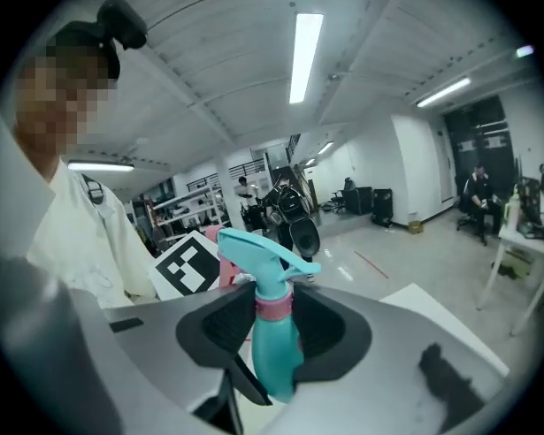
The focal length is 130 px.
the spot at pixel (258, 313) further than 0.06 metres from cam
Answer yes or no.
yes
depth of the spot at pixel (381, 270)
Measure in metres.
1.47
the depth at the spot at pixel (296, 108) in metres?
2.17
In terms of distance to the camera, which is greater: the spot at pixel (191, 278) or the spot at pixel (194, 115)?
spot at pixel (194, 115)
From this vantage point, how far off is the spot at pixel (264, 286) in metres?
0.09
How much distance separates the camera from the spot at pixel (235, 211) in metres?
2.99
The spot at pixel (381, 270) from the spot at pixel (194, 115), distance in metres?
3.65
